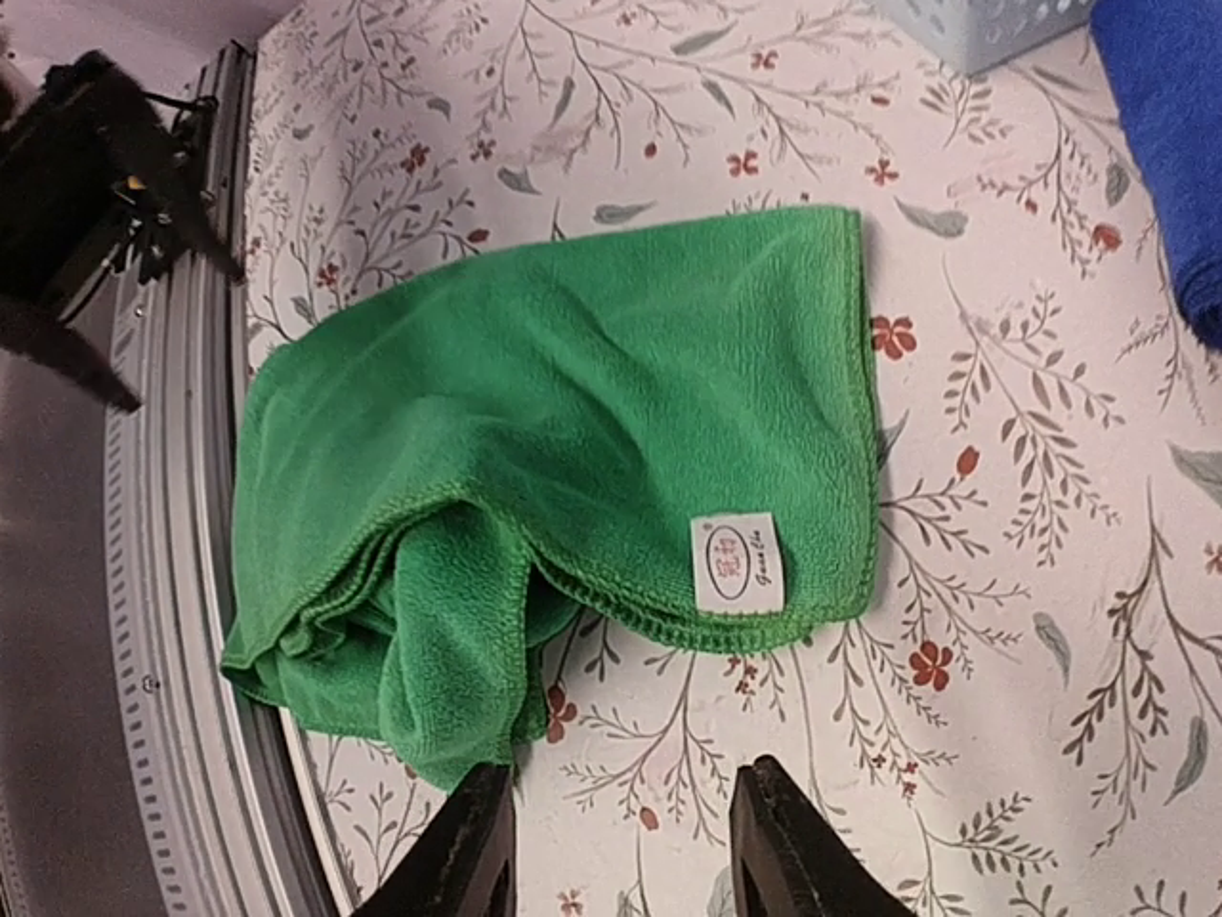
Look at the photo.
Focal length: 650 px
Query: Is the white tag less wide than 0.038 metres?
Result: yes
Query: Compared with the towel at (485,457), is the white tag further right or left in the photo?
Result: right
